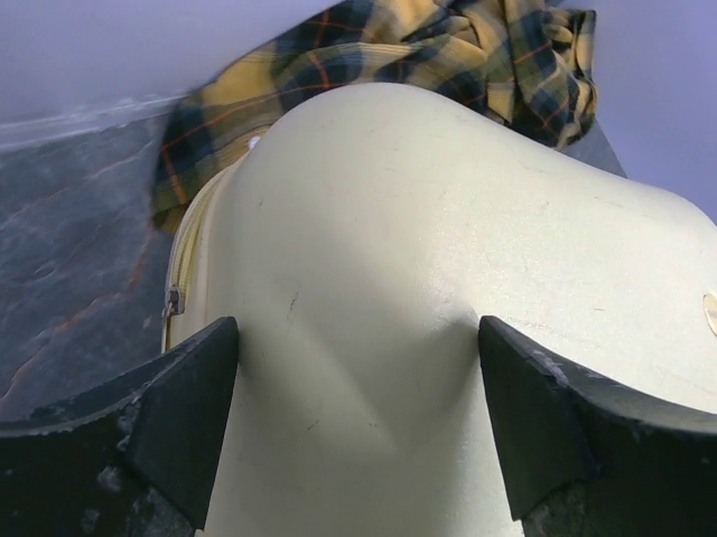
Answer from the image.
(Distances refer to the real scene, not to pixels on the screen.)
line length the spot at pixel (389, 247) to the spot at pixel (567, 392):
7.5 cm
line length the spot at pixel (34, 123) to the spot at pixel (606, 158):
81.1 cm
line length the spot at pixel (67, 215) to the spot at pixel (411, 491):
28.7 cm
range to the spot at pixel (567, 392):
8.3 cm
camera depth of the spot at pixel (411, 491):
13.3 cm
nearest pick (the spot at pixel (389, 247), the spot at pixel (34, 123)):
the spot at pixel (389, 247)
